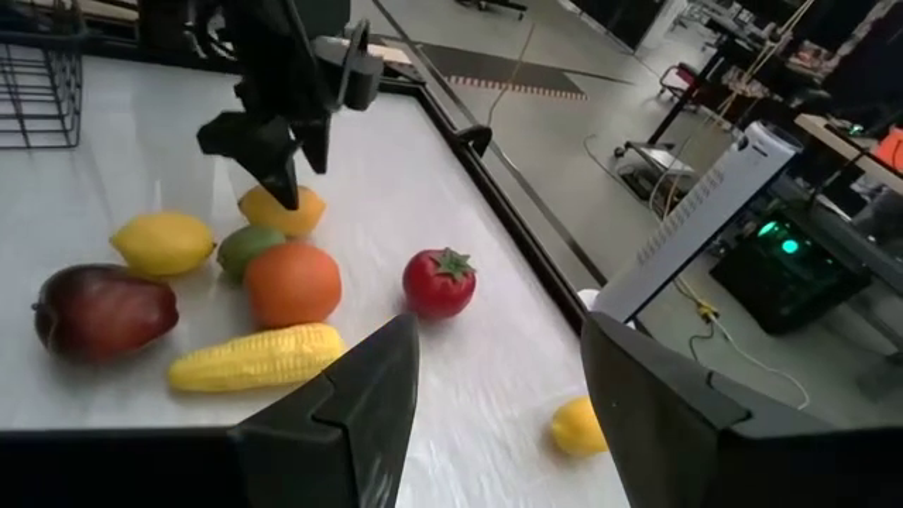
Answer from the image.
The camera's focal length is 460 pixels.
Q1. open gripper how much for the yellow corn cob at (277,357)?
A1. approximately 3.6 cm

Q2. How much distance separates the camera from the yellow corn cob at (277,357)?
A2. approximately 32.9 cm

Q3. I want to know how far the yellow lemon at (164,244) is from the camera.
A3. approximately 35.3 cm

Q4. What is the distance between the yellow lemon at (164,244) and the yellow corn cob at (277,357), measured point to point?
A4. approximately 13.0 cm

